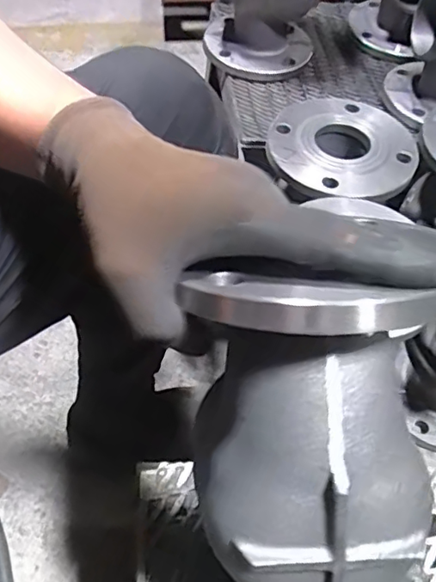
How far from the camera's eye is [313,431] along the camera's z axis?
0.952 feet

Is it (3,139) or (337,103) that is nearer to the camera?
(3,139)

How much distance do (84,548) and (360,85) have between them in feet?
2.547

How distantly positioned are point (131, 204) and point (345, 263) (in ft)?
0.335

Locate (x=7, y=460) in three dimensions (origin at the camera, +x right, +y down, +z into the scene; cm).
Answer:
(-27.2, 21.7, 70.6)

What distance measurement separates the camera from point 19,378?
30.29 inches

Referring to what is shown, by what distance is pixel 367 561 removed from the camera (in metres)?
0.302

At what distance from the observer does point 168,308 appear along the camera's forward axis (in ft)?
0.871

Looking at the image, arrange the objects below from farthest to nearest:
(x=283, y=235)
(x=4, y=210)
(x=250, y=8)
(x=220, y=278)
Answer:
(x=250, y=8), (x=4, y=210), (x=220, y=278), (x=283, y=235)

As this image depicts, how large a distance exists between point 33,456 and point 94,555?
0.146 m

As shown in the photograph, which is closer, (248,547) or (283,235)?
(283,235)

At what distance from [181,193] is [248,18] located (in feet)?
2.313

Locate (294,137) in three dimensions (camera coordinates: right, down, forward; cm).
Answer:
(9.3, -18.9, 68.5)

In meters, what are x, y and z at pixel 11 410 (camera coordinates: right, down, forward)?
(-0.283, 0.163, 0.745)

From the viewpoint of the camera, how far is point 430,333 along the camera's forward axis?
0.734 meters

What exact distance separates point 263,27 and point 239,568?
0.775 m

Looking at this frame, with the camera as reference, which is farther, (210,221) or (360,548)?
(360,548)

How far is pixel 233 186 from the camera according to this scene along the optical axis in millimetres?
257

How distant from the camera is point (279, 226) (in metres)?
0.251

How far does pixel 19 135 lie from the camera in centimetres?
29.6

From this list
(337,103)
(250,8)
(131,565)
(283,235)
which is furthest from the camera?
(250,8)

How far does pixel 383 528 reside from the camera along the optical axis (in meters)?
0.300

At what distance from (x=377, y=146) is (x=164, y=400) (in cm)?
40.7
